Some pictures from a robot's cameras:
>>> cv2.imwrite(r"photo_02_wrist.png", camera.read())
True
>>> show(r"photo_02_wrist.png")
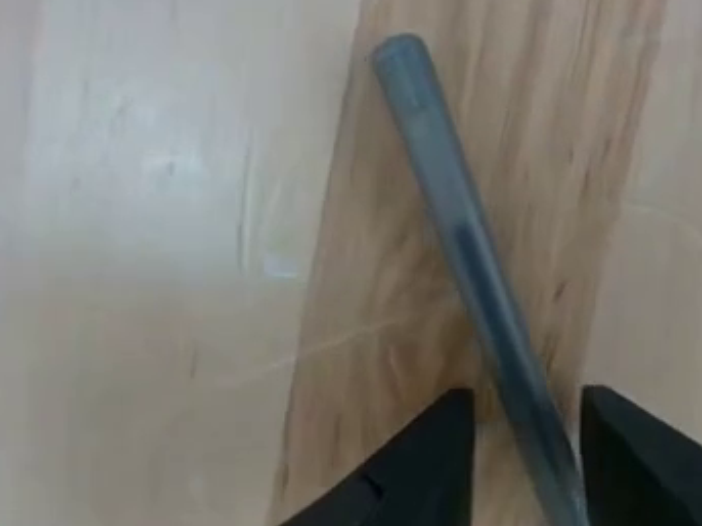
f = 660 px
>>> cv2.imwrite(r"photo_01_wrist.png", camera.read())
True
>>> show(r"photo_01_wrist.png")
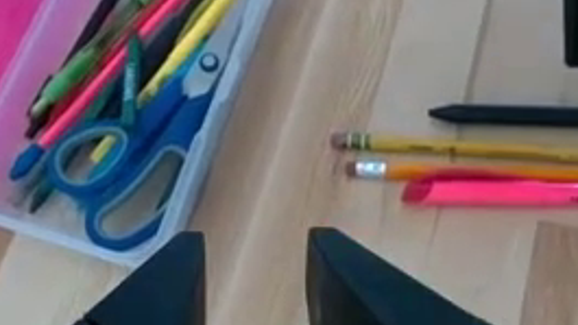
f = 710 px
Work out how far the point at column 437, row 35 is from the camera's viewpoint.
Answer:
Its depth is about 40.1 centimetres.
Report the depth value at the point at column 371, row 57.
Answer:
Roughly 40.2 centimetres.
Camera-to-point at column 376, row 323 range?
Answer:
Close to 7.6 centimetres.
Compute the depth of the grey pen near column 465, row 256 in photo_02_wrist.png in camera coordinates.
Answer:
Its depth is about 10.1 centimetres.
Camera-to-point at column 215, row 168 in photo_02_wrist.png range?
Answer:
It's roughly 10.3 centimetres from the lens.
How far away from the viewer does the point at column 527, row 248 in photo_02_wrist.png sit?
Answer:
The point at column 527, row 248 in photo_02_wrist.png sits about 10.2 centimetres away.
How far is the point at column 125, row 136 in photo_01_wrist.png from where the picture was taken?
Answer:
About 37.3 centimetres from the camera.
